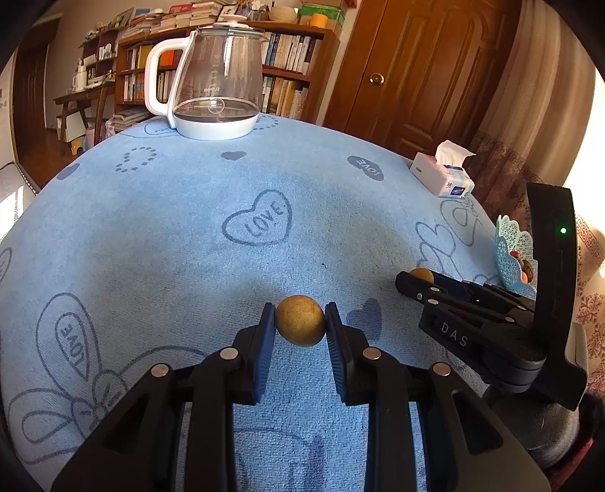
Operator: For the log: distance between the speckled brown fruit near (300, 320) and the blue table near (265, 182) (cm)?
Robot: About 18 cm
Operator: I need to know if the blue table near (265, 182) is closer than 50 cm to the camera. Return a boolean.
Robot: True
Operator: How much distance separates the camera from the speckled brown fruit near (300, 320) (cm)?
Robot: About 11 cm
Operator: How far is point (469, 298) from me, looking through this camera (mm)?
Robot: About 154 mm
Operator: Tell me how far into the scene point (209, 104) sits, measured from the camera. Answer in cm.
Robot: About 27 cm
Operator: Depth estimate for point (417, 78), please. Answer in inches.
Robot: About 33 in
